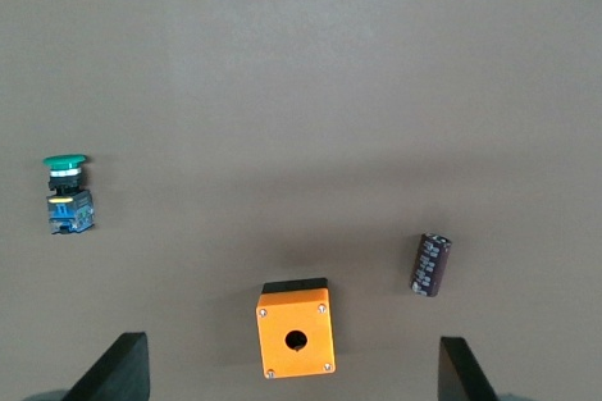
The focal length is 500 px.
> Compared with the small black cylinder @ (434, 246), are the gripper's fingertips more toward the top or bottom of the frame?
The gripper's fingertips are closer to the bottom edge than the small black cylinder @ (434, 246).
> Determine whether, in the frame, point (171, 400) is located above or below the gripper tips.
In the frame, point (171, 400) is below the gripper tips.
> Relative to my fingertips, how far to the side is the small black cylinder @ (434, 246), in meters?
Estimate: 0.123 meters right.
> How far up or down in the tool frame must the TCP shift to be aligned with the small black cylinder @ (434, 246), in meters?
Move 0.064 meters down.
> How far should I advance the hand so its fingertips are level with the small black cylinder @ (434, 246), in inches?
Roughly 13.9 inches ahead of the tips.
